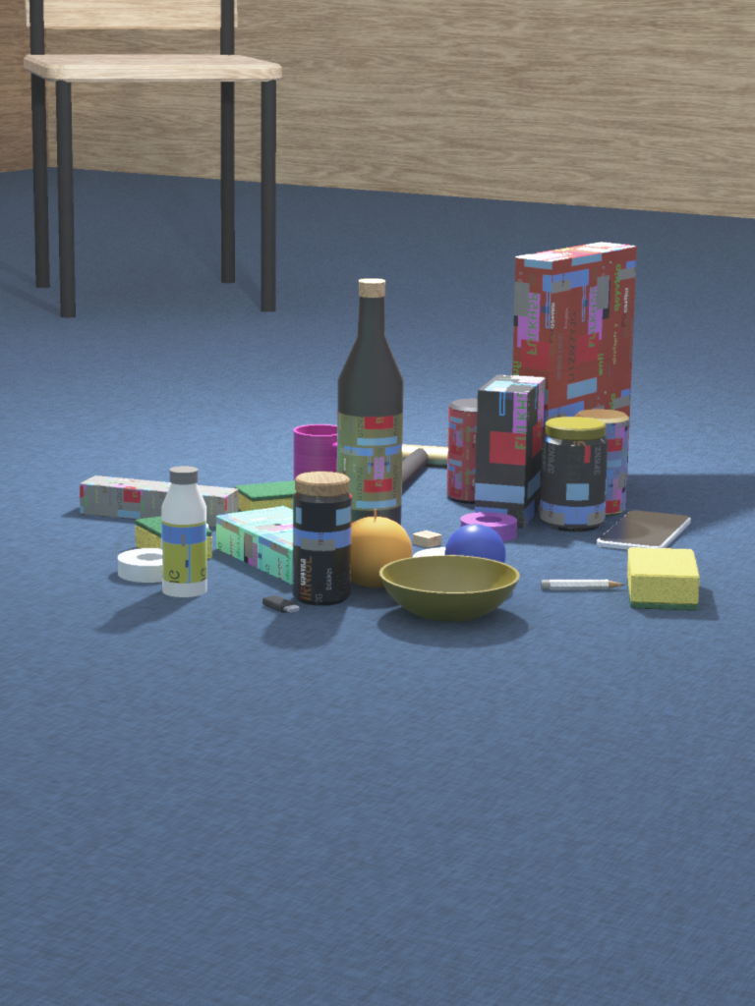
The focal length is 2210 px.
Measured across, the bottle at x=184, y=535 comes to 0.05 meters.
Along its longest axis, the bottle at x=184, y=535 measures 0.14 meters.
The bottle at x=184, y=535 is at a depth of 2.32 meters.
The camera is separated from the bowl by 2.35 meters.
